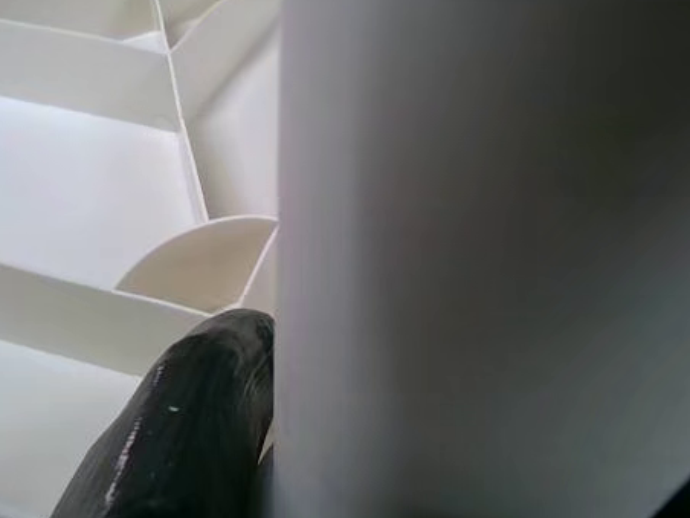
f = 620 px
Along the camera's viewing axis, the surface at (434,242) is 4.6cm out.
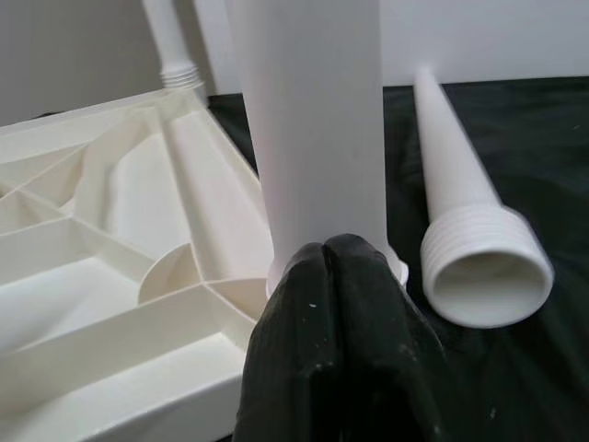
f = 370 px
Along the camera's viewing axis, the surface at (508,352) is 13.8cm out.
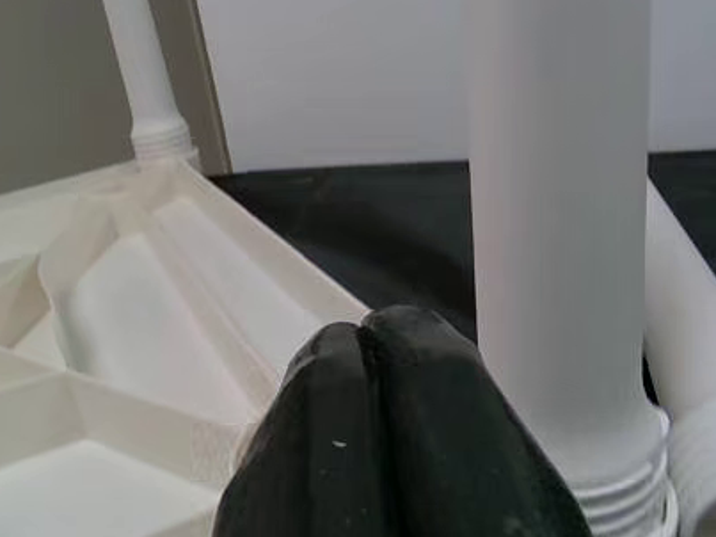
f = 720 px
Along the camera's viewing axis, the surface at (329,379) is 7.2cm out.
